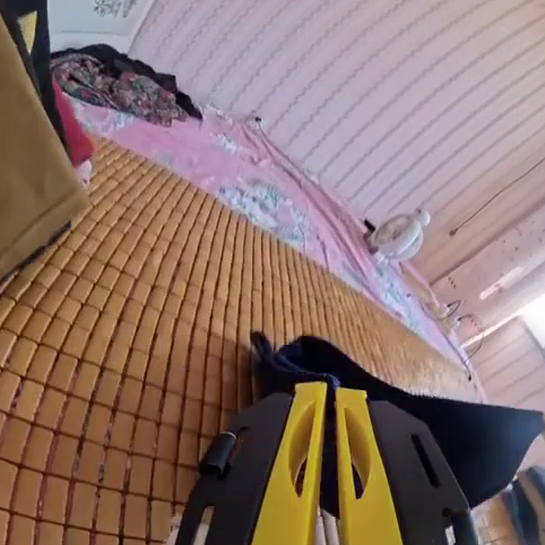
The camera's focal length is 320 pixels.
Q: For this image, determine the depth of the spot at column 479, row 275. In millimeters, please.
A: 2016 millimeters
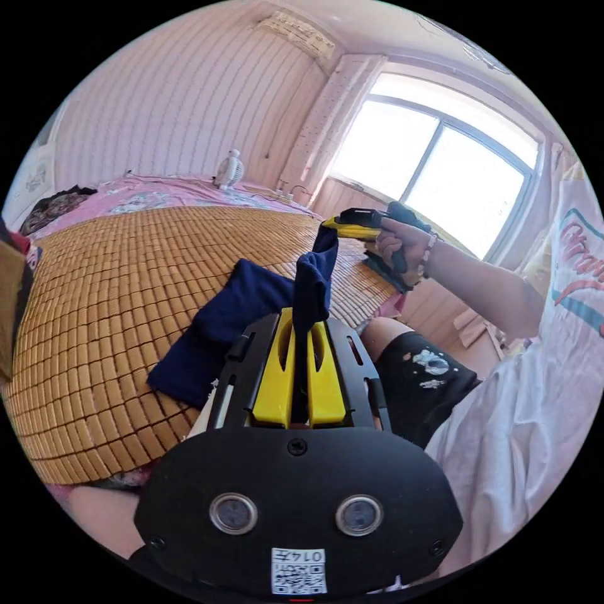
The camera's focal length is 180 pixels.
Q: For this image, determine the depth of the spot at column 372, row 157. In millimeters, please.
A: 1381 millimeters
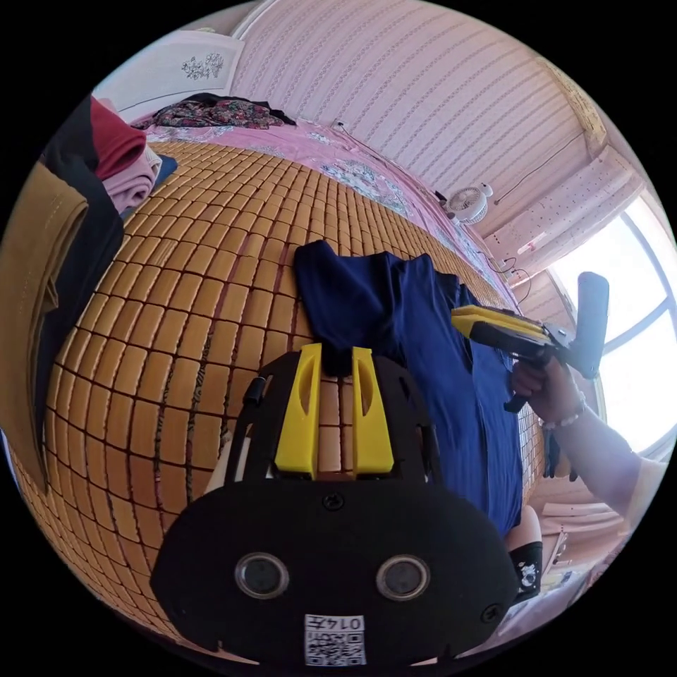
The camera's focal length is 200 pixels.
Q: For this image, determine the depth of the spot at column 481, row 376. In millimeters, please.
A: 325 millimeters
